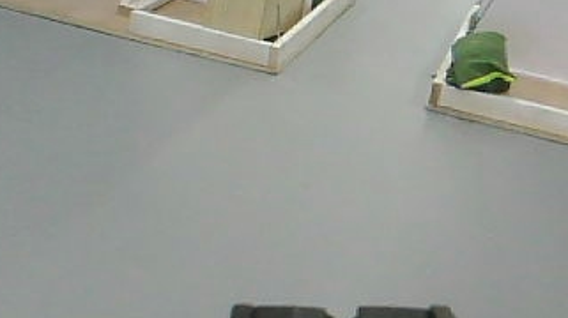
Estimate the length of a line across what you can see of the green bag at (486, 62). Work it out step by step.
Physical span ≈ 18.1 cm
Edges: (452, 62), (506, 62)
Span in the image = 506 − 452 = 54 px
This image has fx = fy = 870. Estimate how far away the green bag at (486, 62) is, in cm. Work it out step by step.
Depth = focal length × physical span / span in the image = 870 × 18.1 / 54 = 291.6 cm
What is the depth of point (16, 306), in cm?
158.1
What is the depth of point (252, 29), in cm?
296.2
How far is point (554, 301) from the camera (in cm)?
192.6
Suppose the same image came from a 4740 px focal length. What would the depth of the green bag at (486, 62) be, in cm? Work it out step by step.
Depth = focal length × physical span / span in the image = 4740 × 18.1 / 54 = 1588.8 cm
